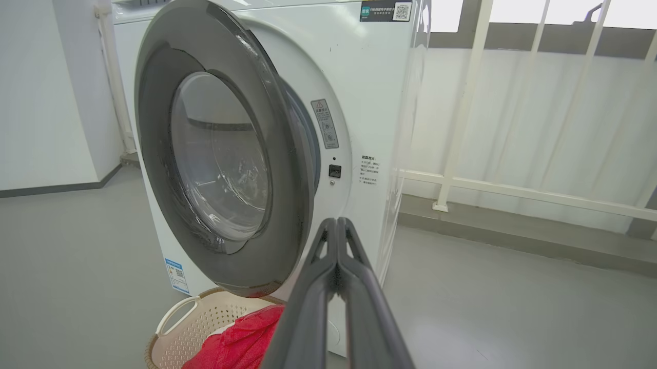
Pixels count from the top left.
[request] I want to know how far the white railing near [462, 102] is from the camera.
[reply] 100.0 centimetres from the camera.
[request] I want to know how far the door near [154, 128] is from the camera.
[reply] 51.4 centimetres from the camera.
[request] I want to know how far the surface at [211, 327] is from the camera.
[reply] 58.0 centimetres from the camera.
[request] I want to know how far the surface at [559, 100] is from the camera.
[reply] 95.1 centimetres from the camera.
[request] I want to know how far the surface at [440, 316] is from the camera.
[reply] 70.8 centimetres from the camera.
